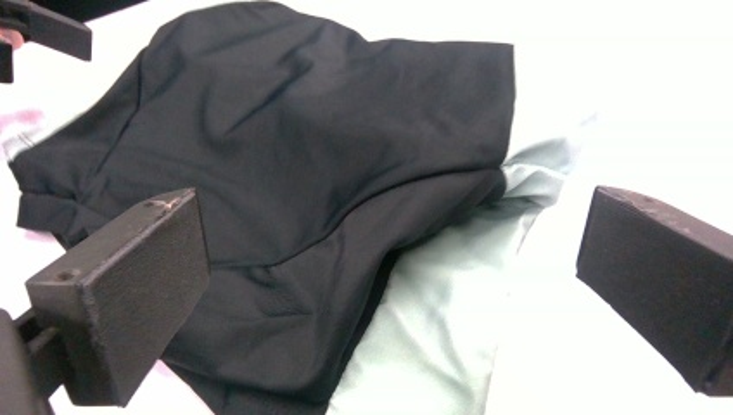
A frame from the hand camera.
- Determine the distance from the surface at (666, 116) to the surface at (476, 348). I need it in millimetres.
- Close to 191 mm.
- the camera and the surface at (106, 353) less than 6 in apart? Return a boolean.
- true
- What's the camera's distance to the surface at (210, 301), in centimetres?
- Roughly 15.9 cm.
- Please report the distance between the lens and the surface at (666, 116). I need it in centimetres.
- 22.0 cm.
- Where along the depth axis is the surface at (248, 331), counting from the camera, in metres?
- Approximately 0.146 m.
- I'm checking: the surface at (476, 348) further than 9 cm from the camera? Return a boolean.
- true
